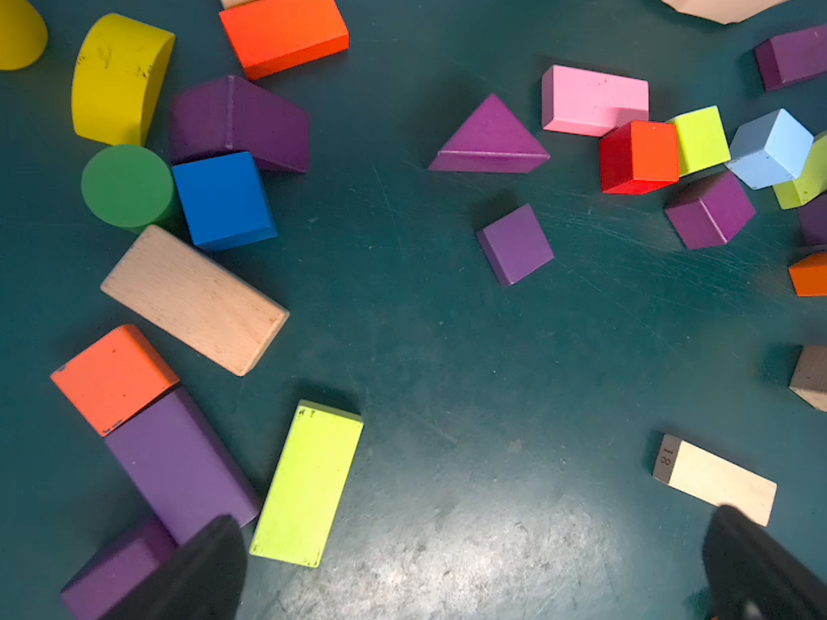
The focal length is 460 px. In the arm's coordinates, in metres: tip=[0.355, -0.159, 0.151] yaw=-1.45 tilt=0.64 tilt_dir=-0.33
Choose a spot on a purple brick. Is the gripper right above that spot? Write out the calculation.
Purple brick: pixel (169, 451)
Where the gripper would land: (382, 399)
Error right in the picture ≈ -0.086 m
Error up in the picture ≈ -0.012 m
Picture right, in the arm's axes = (cos(yaw), sin(yaw)) = (cos(-1.45), sin(-1.45)) = (0.121, -0.993)
Picture up, in the arm's axes = (-sin(yaw), cos(yaw)) = (0.993, 0.121)
Move = error right × picture right + error up × picture up = -0.086 × (0.121, -0.993) + (-0.012) × (0.993, 0.121) = (-0.022, 0.084) m
Target = tip + move = (0.355, -0.159) + (-0.022, 0.084) = (0.333, -0.075) m
Length of the move = √((-0.022)² + 0.084²) = 0.087 m
Lined up (within 0.02 m)? 0.087 ≥ 0.02, so no
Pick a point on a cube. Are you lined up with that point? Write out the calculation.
Cube: pixel (772, 141)
Where the gripper would land: (382, 399)
Error right in the picture ≈ 0.212 m
Error up in the picture ≈ 0.129 m
Picture right, in the arm's axes = (cos(yaw), sin(yaw)) = (cos(-1.45), sin(-1.45)) = (0.121, -0.993)
Picture up, in the arm's axes = (-sin(yaw), cos(yaw)) = (0.993, 0.121)
Move = error right × picture right + error up × picture up = 0.212 × (0.121, -0.993) + 0.129 × (0.993, 0.121) = (0.154, -0.195) m
Target = tip + move = (0.355, -0.159) + (0.154, -0.195) = (0.509, -0.354) m
Length of the move = √(0.154² + (-0.195)²) = 0.248 m
Lined up (within 0.02 m)? 0.248 ≥ 0.02, so no
